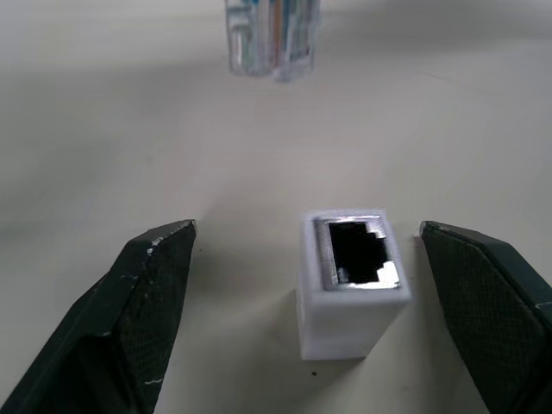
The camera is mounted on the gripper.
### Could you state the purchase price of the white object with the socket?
The price cannot be determined from the photo.

### Of the spot at (489, 368) and the spot at (279, 295), which is a longer way from the camera? Answer in a sentence.
In terms of distance to the camera, between the spot at (489, 368) and the spot at (279, 295) the larger belongs to the spot at (279, 295).

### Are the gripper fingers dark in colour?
Yes, the gripper fingers are dark.

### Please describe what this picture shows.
A small white block with a dark, metal-rimmed socket stands on a pale surface between two black gripper fingers, with a blurry clear plastic connector containing coloured wires at the top.

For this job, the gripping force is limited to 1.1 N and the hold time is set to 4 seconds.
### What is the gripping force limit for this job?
1.1 N

